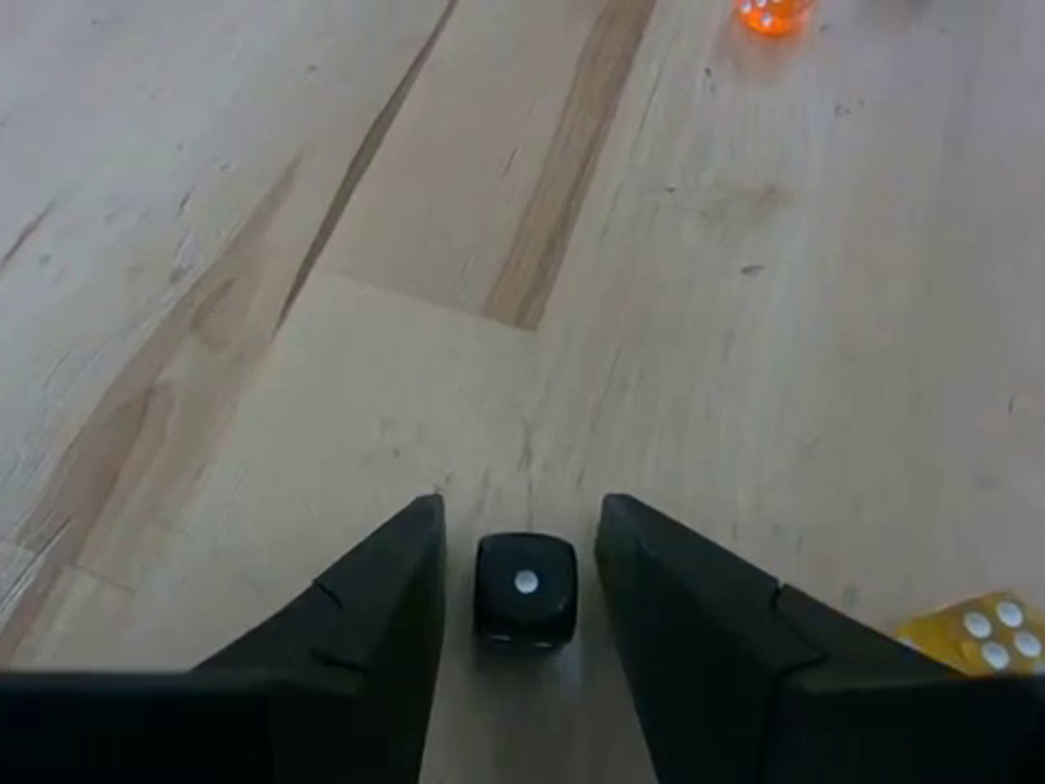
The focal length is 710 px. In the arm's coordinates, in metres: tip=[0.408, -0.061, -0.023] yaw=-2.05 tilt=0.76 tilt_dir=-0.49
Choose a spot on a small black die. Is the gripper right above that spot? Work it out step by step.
Small black die: pixel (525, 589)
Spot straight below the gripper: (529, 524)
Gap right in the image ≈ -0.002 m
Gap up in the image ≈ -0.011 m
Image right, in the arm's axes = (cos(yaw), sin(yaw)) = (cos(-2.05), sin(-2.05)) = (-0.461, -0.887)
Image up, in the arm's axes = (-sin(yaw), cos(yaw)) = (0.887, -0.461)
Move = gap right · image right + gap up · image up = -0.002 · (-0.461, -0.887) + (-0.011) · (0.887, -0.461) = (-0.009, 0.007) m
Target = tip + move = (0.408, -0.061) + (-0.009, 0.007) = (0.399, -0.054) m
Distance to move = √((-0.009)² + 0.007²) = 0.011 m
Lined up (within 0.02 m)? 0.011 < 0.02, so yes
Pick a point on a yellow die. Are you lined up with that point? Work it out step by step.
Yellow die: pixel (993, 632)
Spot straight below the gripper: (529, 524)
Gap right in the image ≈ 0.060 m
Gap up in the image ≈ -0.017 m
Image right, in the arm's axes = (cos(yaw), sin(yaw)) = (cos(-2.05), sin(-2.05)) = (-0.461, -0.887)
Image up, in the arm's axes = (-sin(yaw), cos(yaw)) = (0.887, -0.461)
Move = gap right · image right + gap up · image up = 0.060 · (-0.461, -0.887) + (-0.017) · (0.887, -0.461) = (-0.043, -0.045) m
Target = tip + move = (0.408, -0.061) + (-0.043, -0.045) = (0.365, -0.106) m
Distance to move = √((-0.043)² + (-0.045)²) = 0.062 m
Lined up (within 0.02 m)? 0.062 ≥ 0.02, so no
